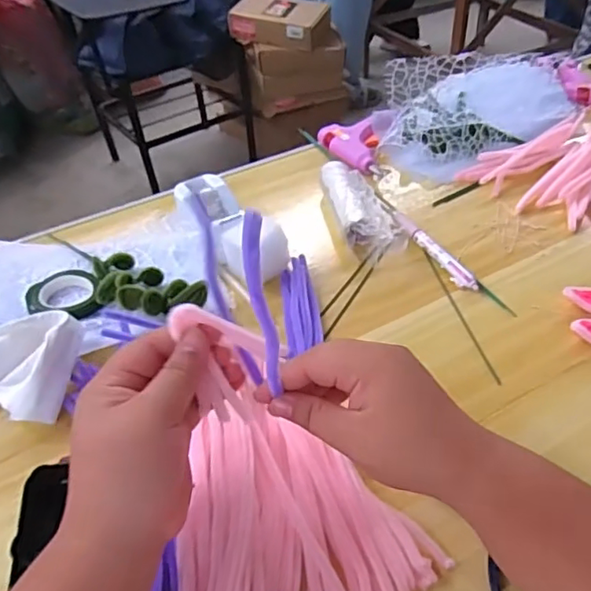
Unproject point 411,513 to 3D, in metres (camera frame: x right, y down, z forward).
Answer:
(0.079, 0.148, 0.373)

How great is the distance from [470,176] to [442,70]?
131 millimetres

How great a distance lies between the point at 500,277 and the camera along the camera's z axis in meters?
0.535

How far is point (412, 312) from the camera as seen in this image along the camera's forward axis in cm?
51.7

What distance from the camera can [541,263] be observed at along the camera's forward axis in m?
0.543

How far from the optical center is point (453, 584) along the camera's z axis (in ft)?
1.105

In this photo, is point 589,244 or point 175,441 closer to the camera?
point 175,441

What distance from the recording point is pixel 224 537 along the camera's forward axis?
0.338 m

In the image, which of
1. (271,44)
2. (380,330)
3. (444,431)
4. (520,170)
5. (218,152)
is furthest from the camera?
(218,152)

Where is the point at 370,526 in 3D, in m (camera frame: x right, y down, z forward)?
(0.048, 0.147, 0.353)

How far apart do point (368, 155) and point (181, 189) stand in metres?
0.215

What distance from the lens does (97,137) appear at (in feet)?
7.405

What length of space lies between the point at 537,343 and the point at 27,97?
217.3 cm

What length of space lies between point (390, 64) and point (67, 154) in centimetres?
180.7

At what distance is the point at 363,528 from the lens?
353 mm

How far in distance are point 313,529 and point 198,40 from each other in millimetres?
1686

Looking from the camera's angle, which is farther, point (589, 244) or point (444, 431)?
point (589, 244)

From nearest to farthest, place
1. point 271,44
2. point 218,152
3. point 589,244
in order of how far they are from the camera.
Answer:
point 589,244 → point 271,44 → point 218,152

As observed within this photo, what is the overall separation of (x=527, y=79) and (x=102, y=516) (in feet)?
2.370

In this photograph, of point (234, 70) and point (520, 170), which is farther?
point (234, 70)

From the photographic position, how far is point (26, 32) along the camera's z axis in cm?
208.0

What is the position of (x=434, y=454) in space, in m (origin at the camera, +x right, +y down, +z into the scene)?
(0.073, 0.084, 0.290)

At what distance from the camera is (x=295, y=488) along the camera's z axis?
1.253ft
